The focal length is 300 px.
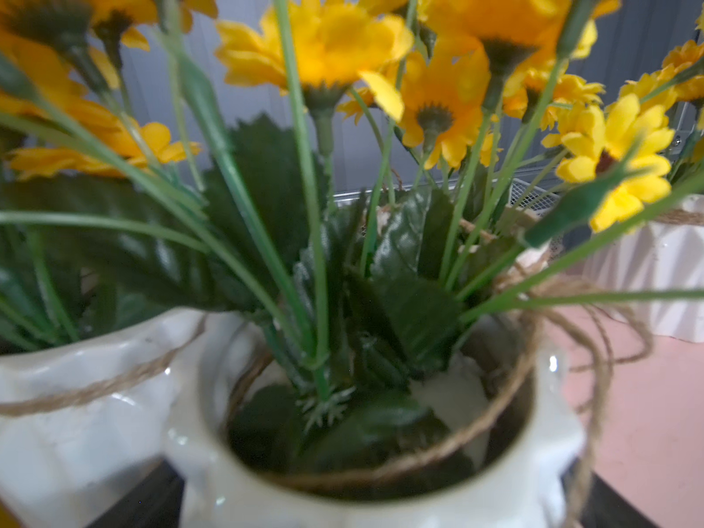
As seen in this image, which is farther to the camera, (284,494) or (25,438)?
(25,438)

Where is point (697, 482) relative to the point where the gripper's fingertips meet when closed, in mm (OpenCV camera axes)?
(124, 26, 8)

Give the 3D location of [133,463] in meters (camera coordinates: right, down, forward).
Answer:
(-0.061, 0.053, 0.088)

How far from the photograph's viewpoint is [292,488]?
2.40 inches

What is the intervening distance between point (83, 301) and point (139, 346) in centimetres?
3.2

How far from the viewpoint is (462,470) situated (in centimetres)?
6.1

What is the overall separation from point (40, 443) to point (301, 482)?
71mm

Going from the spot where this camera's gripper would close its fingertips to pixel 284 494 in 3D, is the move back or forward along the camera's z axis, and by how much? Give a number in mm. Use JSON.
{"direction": "back", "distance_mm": 44}

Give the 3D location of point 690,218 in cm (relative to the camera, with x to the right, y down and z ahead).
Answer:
(18.0, -2.3, 14.6)

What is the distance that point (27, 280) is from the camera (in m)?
0.088

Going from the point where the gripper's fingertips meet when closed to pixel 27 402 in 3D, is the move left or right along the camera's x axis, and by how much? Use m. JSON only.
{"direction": "left", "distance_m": 0.085}

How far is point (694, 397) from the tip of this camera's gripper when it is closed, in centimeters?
16.3

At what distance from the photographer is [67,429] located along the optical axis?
0.080m

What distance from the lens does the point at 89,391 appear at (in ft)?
0.262

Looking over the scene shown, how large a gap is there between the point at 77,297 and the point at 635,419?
0.222m

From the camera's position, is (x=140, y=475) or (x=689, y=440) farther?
(x=689, y=440)

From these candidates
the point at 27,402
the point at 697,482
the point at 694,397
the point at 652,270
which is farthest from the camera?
the point at 652,270

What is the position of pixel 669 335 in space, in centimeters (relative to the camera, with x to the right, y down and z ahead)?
(19.2, 4.0, 16.6)

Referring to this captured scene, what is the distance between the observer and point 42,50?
7.3 centimetres

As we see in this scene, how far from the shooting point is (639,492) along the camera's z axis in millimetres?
102

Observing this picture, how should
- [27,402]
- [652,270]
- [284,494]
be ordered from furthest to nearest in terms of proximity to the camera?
[652,270]
[27,402]
[284,494]

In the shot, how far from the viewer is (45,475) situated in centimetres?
8.3

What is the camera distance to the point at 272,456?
0.070m

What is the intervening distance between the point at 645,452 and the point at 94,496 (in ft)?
0.635

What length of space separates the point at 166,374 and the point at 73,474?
0.104ft

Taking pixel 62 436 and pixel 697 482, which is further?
pixel 697 482
